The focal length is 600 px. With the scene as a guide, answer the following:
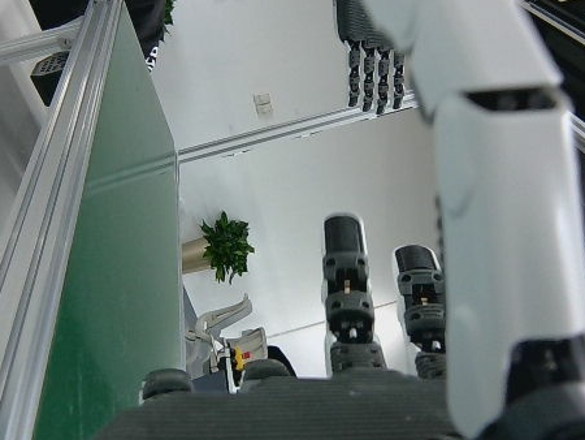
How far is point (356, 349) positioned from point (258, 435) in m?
0.120

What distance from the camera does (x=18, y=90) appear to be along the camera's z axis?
1.003 m

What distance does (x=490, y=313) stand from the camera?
72mm

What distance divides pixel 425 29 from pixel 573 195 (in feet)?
0.103

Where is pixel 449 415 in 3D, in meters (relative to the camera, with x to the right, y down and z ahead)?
(0.022, 0.027, 0.083)

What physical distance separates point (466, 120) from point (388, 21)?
2.7 centimetres

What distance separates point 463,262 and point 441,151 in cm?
1.6

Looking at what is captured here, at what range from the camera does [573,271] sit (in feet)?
0.232

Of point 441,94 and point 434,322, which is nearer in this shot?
point 441,94

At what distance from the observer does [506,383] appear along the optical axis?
7.0cm

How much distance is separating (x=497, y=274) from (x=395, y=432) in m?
0.027

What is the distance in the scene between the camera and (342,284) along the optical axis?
0.716 ft

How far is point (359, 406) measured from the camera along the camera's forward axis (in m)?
0.089

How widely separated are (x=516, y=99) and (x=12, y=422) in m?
0.275

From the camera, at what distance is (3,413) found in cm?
28.1

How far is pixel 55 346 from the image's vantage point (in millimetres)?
341

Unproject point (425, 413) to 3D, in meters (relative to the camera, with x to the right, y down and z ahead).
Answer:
(0.019, 0.028, 0.087)

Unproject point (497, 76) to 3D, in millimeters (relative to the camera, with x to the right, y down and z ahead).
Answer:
(26, -18, 76)

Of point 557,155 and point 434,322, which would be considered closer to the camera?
point 557,155

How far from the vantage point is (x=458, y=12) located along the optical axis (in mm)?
83

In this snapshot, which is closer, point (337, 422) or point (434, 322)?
point (337, 422)
